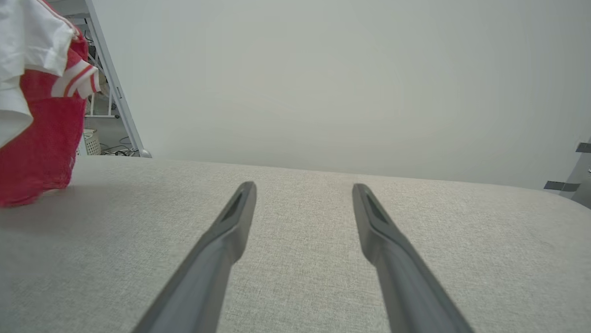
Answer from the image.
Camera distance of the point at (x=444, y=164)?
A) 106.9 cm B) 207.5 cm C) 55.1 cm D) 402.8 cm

C) 55.1 cm

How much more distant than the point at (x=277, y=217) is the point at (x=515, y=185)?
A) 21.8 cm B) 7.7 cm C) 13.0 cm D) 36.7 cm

A) 21.8 cm

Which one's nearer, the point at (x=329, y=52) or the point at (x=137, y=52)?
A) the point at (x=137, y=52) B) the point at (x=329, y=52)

B) the point at (x=329, y=52)

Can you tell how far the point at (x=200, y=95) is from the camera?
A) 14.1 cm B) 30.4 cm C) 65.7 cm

C) 65.7 cm

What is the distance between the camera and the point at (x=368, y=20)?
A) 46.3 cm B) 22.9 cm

A) 46.3 cm

